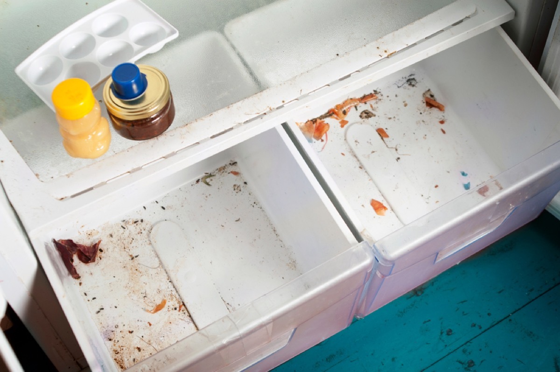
> Is the yellow plastic lid near (73, 98) more than 0.018 m wide, edge to edge? Format: JSON
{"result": true}
> Give an estimate of the distance between the jar of brown spread near (139, 101) and the plastic jar with yellow lid near (80, 120). [m] Format: JSON
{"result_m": 0.063}
> I'd like to know the distance between the dried brown food scrap near (77, 250) and the yellow plastic lid near (73, 98). [m] Format: JSON
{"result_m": 0.279}
> Could you tell me whether the plastic jar with yellow lid near (80, 120) would fit into a gap 0.02 m wide? Format: JSON
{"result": false}
> the jar of brown spread near (139, 101), width
[m] Format: JSON
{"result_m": 0.069}
